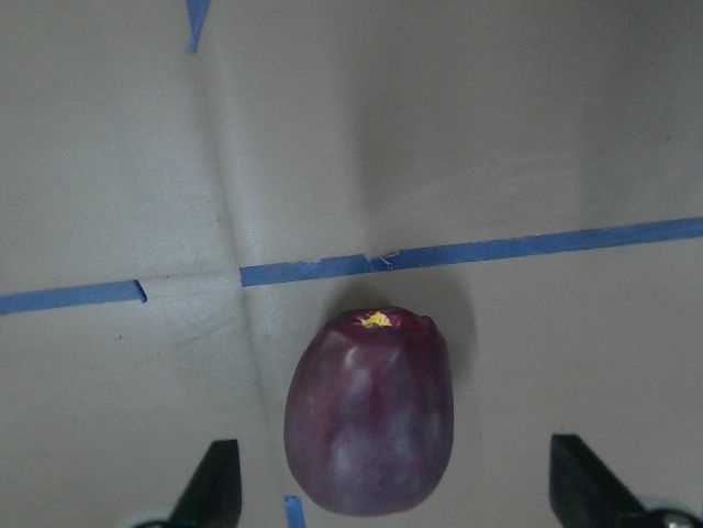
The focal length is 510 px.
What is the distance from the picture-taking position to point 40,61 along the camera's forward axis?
20.6cm

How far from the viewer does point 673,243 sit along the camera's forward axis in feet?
0.788

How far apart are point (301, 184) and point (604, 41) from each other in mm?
138

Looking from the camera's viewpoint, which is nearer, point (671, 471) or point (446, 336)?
point (446, 336)

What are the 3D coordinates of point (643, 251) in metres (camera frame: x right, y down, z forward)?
(0.137, -0.006, 0.241)

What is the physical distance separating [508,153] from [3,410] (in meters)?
0.285

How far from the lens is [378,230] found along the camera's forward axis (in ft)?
0.770

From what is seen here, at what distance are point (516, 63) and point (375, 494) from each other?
18.2 cm

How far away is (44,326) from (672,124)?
305 mm

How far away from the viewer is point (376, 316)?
0.228 meters

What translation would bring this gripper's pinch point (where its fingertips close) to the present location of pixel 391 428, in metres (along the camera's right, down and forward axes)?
(0.003, 0.005, 0.036)

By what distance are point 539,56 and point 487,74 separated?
0.073 feet

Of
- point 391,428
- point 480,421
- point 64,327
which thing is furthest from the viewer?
point 480,421

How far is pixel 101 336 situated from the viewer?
252mm

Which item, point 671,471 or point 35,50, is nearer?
point 35,50

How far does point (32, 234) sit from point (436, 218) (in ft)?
0.606

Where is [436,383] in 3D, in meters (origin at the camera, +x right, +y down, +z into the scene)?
(0.034, 0.049, 0.208)

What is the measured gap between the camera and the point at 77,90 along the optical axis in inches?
8.27

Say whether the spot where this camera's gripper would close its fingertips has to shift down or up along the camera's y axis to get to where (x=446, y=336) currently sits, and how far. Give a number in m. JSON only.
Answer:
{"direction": "up", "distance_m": 0.022}

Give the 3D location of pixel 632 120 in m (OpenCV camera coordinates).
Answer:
(0.120, -0.062, 0.219)

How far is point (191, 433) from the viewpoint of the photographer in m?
0.275

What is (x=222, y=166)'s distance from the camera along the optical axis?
22.3 centimetres

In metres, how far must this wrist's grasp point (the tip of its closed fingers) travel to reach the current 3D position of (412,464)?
0.047

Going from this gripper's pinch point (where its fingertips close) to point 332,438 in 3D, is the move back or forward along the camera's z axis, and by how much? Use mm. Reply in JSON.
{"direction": "forward", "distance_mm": 37}

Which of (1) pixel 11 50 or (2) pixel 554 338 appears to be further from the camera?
(2) pixel 554 338

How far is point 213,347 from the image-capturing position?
256 mm

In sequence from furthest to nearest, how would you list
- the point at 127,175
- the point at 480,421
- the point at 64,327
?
the point at 480,421 → the point at 64,327 → the point at 127,175
